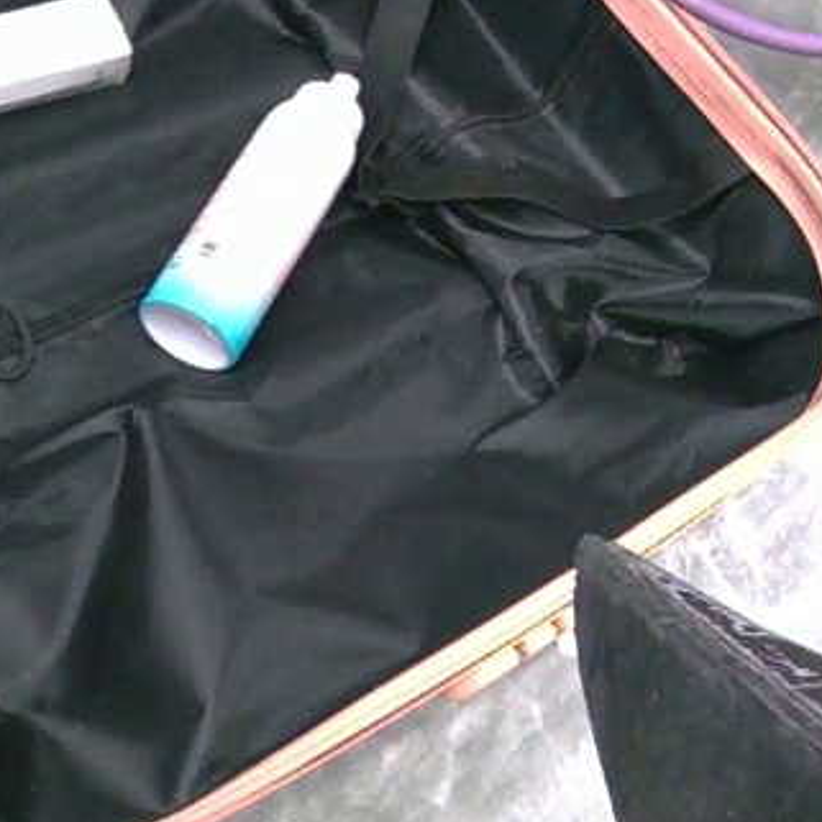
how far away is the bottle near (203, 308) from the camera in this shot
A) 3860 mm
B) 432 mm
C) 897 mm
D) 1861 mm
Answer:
B) 432 mm
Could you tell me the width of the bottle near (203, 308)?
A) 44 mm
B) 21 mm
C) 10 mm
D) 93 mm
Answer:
A) 44 mm
